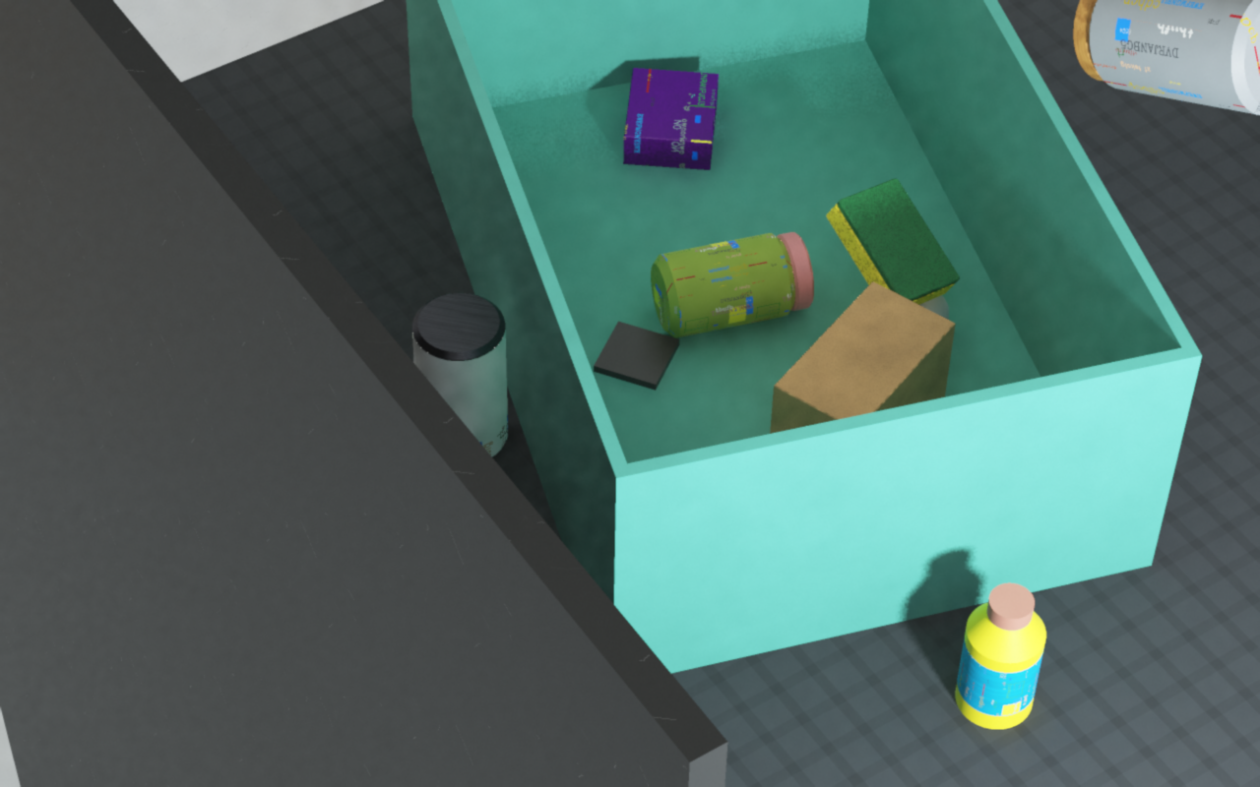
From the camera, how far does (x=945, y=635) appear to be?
1.99 metres

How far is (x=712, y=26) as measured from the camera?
92.42 inches

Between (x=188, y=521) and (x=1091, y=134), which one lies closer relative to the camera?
(x=188, y=521)

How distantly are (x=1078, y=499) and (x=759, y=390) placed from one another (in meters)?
0.29

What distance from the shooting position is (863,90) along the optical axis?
7.763 ft

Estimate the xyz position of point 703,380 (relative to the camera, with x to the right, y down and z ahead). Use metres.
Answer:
(0.055, -0.010, 2.144)

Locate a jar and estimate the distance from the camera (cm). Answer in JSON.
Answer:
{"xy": [731, 283], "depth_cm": 213.4}

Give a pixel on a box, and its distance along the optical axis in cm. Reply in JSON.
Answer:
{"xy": [670, 119], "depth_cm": 229.2}

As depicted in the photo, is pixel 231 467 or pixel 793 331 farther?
pixel 793 331

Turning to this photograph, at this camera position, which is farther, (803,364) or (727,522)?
(803,364)

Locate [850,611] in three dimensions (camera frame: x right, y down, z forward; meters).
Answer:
(0.152, 0.151, 1.970)

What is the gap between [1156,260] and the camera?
7.353ft

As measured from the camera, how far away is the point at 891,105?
7.721 ft

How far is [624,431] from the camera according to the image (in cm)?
210.8

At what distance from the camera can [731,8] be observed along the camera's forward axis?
233.9 cm

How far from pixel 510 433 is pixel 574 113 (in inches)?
13.82

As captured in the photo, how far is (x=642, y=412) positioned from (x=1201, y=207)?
0.50 metres

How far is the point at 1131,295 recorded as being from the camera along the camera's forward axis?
1943 millimetres

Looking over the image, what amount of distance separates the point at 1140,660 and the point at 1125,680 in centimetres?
2.1
